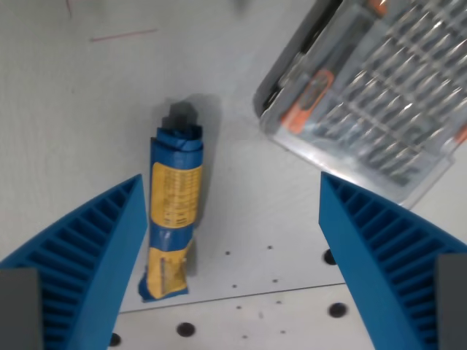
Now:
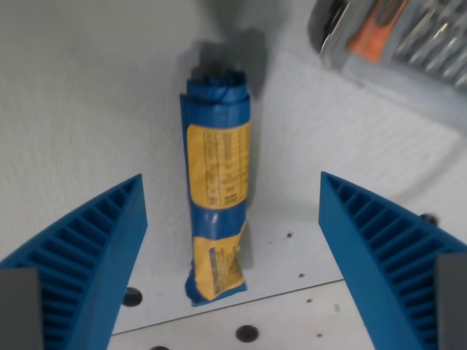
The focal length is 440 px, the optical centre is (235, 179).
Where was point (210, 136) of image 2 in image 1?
[170, 173]
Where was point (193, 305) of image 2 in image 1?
[143, 301]
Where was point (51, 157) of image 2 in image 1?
[42, 171]
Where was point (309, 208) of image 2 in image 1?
[244, 233]
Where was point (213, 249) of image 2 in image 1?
[163, 259]
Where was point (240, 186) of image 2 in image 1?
[189, 212]
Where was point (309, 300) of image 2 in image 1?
[238, 307]
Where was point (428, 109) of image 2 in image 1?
[336, 171]
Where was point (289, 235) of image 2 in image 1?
[227, 253]
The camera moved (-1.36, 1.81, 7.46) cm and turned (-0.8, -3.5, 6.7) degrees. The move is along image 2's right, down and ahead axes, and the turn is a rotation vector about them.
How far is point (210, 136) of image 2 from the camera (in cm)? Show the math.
Same point in image 1: (170, 173)
Lens distortion: small
Without the rotation = (170, 173) rotated by (0.8, 3.5, -6.7) degrees = (197, 173)
Shift in y = 173 - 136 = 37 px
Pixels from centre = 173 - 179 = -6 px
Depth = (focal length * move down - pixels from centre * move ahead) / shift = (440 * 1.81 - (-6) * 7.46) / 37 = (796.4 - (-44.76)) / 37 = 841.16 / 37 = 22.7 cm
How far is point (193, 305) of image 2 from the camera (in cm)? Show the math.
Same point in image 1: (143, 301)
Lens distortion: small
Without the rotation = (143, 301) rotated by (0.8, 3.5, -6.7) degrees = (185, 301)
Shift in x = 185 - 193 = -8 px, too small to triangulate
Depth ~ 29.2 cm
